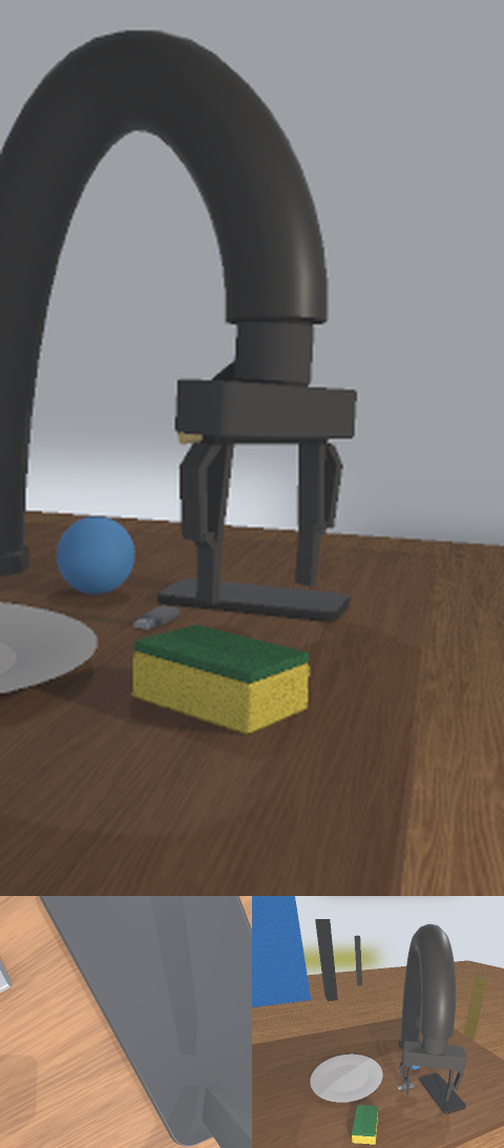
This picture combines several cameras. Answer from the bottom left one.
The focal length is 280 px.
in-plane offset from the gripper's centerline to the phone @ (172,994) = Right 1.5 inches; up 1.9 inches.
the phone @ (172,994) z-depth = 5.0 inches.
